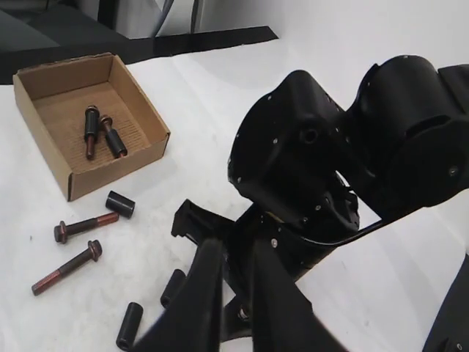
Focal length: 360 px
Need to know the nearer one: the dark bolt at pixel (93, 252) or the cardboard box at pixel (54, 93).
the dark bolt
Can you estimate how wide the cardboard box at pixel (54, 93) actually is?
around 14.6 cm
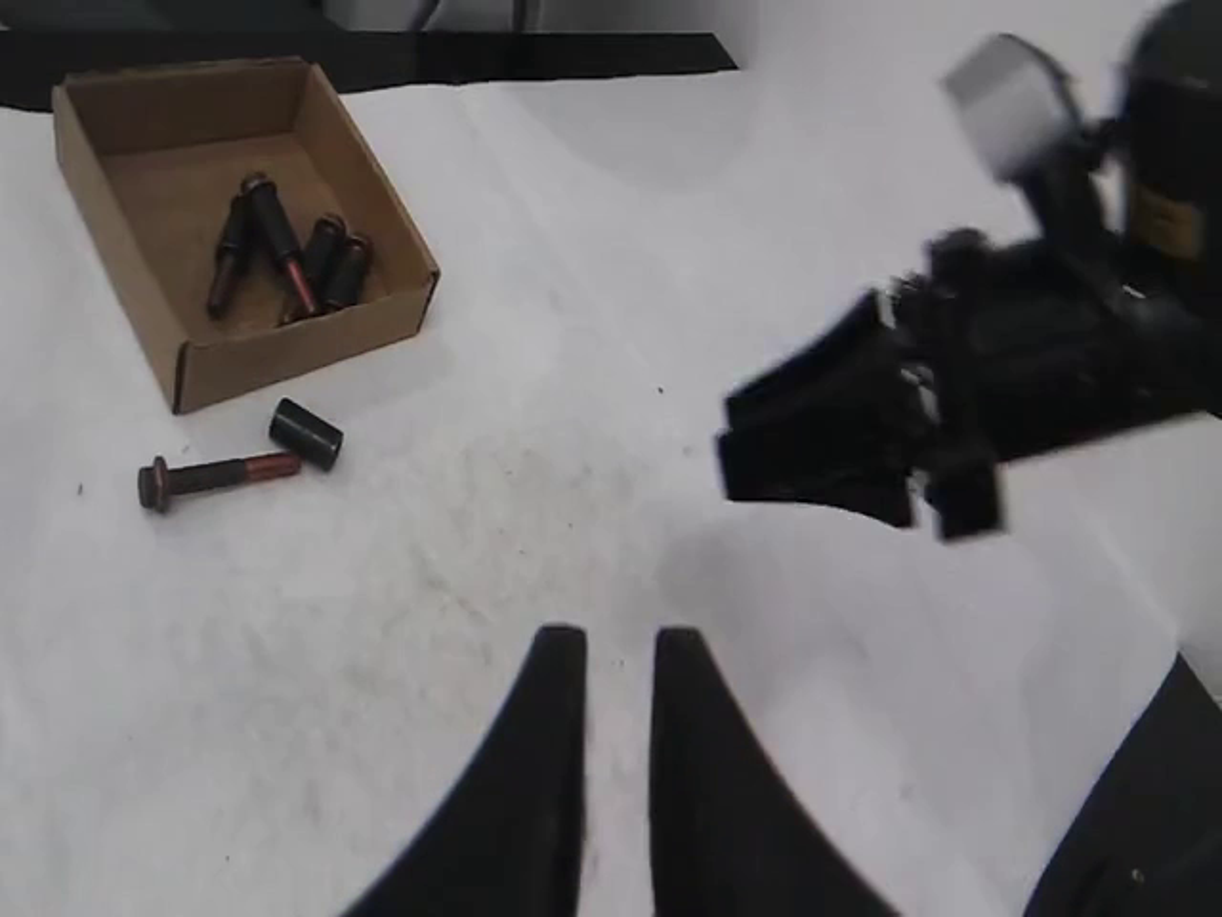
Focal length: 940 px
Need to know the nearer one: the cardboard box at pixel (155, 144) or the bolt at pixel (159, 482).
the bolt
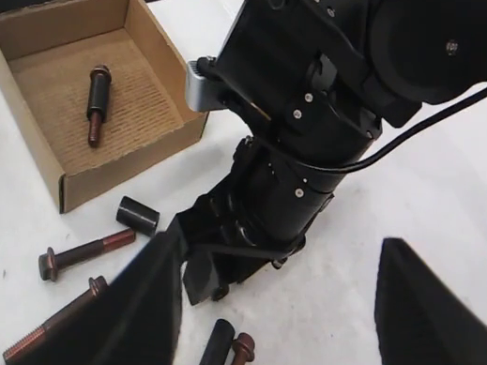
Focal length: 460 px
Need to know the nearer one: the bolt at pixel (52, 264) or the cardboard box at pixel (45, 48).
the bolt
